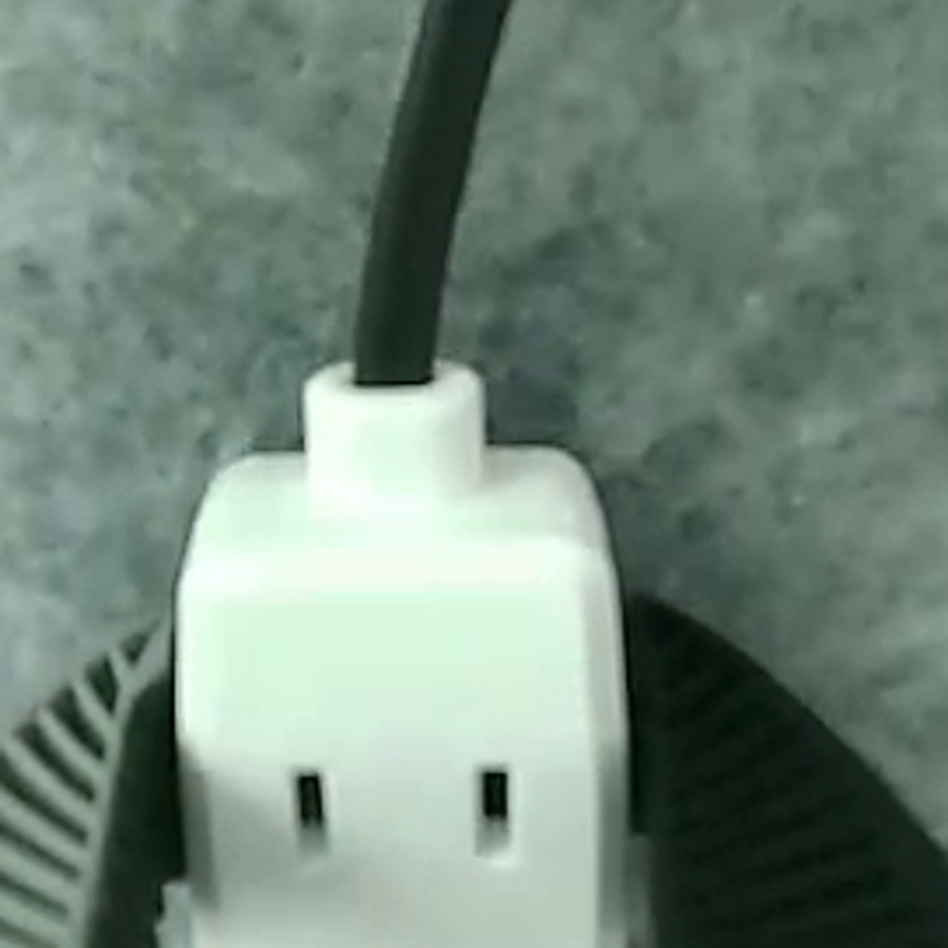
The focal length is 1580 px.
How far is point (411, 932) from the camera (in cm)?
11.6
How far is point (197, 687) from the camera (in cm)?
10.7
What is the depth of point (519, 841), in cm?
11.2
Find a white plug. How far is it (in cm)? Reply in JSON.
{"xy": [400, 592], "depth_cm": 10.5}
